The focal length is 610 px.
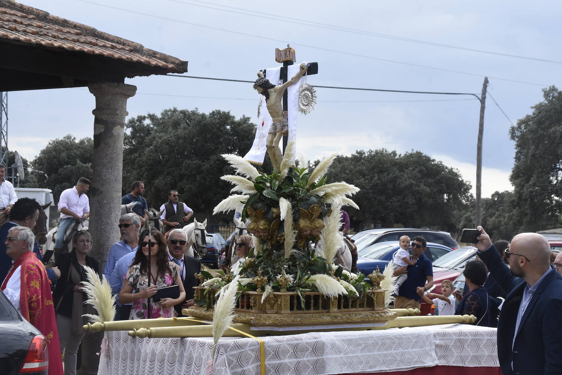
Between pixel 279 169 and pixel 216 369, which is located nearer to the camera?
pixel 216 369

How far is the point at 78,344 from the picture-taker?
24.5 feet

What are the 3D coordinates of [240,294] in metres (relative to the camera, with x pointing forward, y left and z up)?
(4.35, 0.29, -0.76)

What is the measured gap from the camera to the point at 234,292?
3.90 m

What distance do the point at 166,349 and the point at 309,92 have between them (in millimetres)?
7364

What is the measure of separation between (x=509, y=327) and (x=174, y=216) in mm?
9585

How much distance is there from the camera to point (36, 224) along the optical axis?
11367 millimetres

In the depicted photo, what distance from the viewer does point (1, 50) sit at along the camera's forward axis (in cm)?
832

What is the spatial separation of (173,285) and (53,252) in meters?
5.36

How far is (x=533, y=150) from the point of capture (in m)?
40.2

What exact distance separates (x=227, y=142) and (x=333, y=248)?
126ft

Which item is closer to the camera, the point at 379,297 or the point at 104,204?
the point at 379,297

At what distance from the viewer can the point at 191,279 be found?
6.94 m

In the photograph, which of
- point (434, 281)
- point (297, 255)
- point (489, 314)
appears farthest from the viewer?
point (434, 281)

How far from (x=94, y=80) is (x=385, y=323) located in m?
6.18

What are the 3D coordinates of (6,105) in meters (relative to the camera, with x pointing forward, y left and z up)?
(33.44, 15.06, 4.49)

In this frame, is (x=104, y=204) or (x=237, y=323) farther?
(x=104, y=204)

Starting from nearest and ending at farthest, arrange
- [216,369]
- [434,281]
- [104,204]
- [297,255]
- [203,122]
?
1. [216,369]
2. [297,255]
3. [104,204]
4. [434,281]
5. [203,122]

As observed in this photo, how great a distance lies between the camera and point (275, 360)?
13.0 ft

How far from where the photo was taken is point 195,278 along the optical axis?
6.98 meters

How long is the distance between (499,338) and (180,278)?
3.59m

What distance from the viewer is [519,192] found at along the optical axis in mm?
40875

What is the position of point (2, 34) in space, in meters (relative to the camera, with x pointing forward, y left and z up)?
(7.37, 3.37, 1.86)
